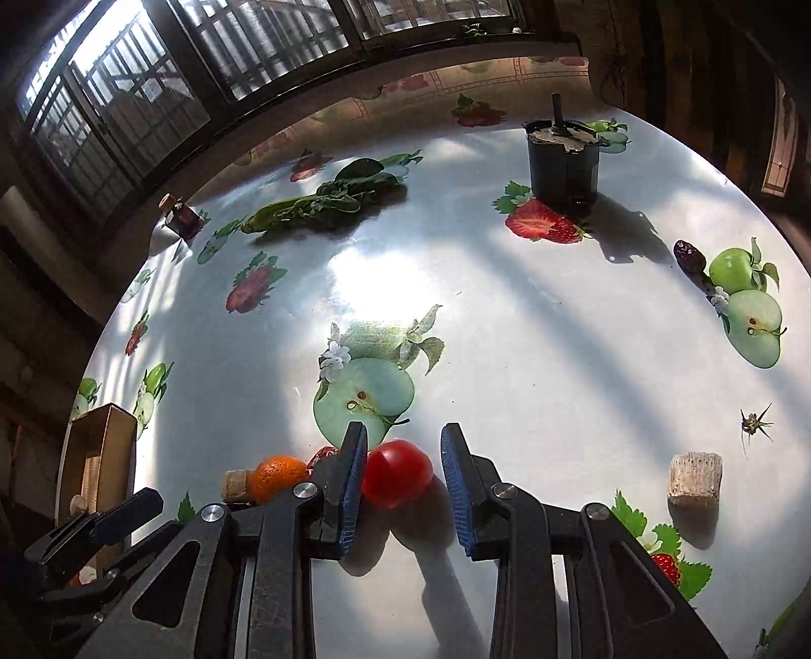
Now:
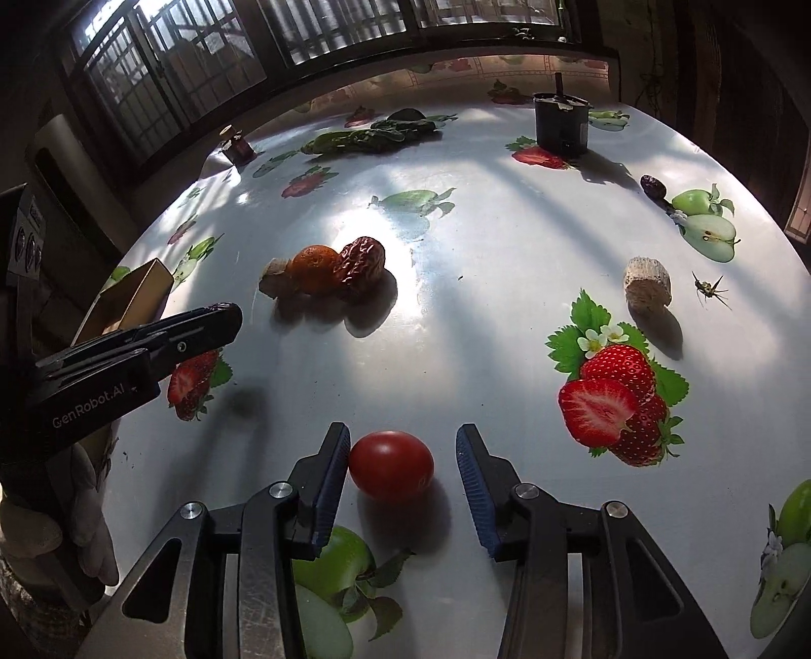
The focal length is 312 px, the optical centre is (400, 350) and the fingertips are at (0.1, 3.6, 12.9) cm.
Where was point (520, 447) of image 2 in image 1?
out of view
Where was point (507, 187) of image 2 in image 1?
[511, 296]
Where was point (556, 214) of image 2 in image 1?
[584, 346]
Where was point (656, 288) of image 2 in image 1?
[707, 499]
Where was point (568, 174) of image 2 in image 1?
[586, 252]
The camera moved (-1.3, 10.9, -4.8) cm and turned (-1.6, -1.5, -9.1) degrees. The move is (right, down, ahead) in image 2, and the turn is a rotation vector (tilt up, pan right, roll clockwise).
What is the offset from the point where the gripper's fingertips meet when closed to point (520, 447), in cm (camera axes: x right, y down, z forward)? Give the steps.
Match in image 1: out of view, so can't triangulate
Estimated depth ~ 11.9 cm
Right of the camera ~ 5.0 cm
Down from the camera ~ 4.1 cm
From the fingertips = (right, down, depth) - fingertips = (5.0, 4.1, 11.9) - (0.1, 3.6, 12.9) = (4.9, 0.5, -1.0) cm
Between the fingers? maybe
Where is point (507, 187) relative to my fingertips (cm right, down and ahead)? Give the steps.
Match in image 1: (511, 296)
Lens distortion: too large to triangulate
Estimated depth ~ 22.2 cm
Right of the camera ~ 8.8 cm
Down from the camera ~ -13.5 cm
From the fingertips = (right, down, depth) - fingertips = (8.8, -13.5, 22.2) - (0.1, 3.6, 12.9) = (8.7, -17.1, 9.3) cm
Between the fingers? no
